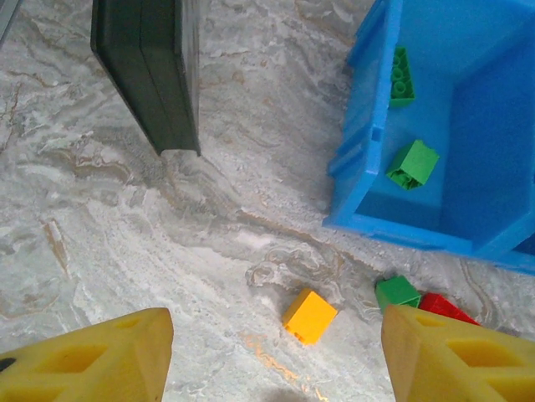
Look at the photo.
I'd like the distance from the camera to the orange brick seen at [309, 316]. (Unit: centimetres)
30.0
Measured only along the gripper's pointing direction, how far away from the fingertips is the green brick seen at [397, 291]? (Unit: centimetres)
18.9
Checking alignment with the orange brick seen at [309, 316]: does the arm go left or right?
right
What left-right shift would put the TCP in line with the green brick seen at [397, 291]? (Unit: centimetres) Count right as positive.
12.2
